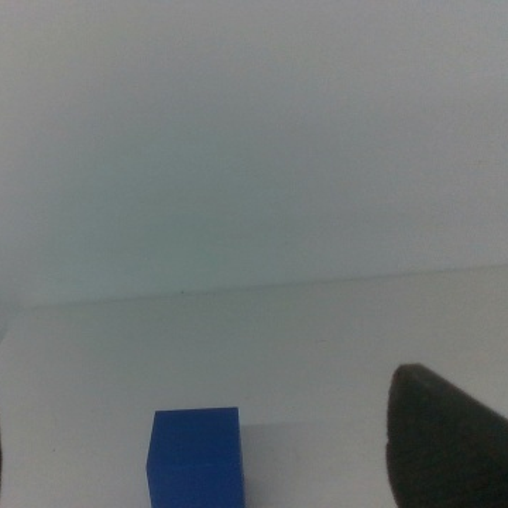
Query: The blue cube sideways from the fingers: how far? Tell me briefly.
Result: Maybe 0.9 centimetres to the right.
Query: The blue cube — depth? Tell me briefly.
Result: Maybe 33.7 centimetres.
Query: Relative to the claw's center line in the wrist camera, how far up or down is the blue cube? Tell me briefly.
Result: Roughly 15.5 centimetres down.
